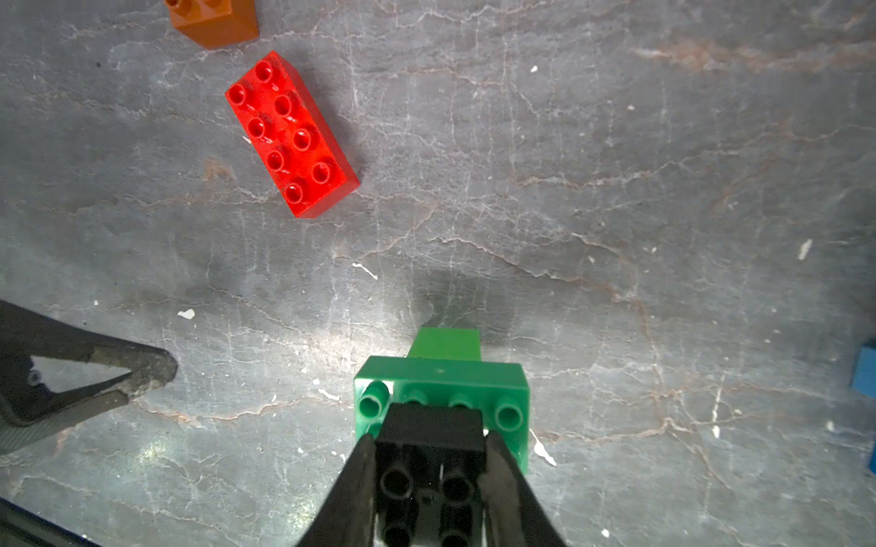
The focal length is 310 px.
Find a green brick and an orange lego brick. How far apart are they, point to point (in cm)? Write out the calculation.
Green brick: pixel (415, 379), depth ≈ 11.2 cm
Orange lego brick: pixel (217, 23), depth ≈ 14.4 cm
Offset in the image plane ≈ 17.4 cm
Depth offset = 14.4 - 11.2 = 3.2 cm
Total distance = sqrt(offset in the image plane^2 + depth offset^2) = sqrt(17.4^2 + 3.2^2) = 17.7 cm
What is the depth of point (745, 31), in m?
0.130
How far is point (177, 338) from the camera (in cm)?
19.0
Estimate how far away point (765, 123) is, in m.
0.134
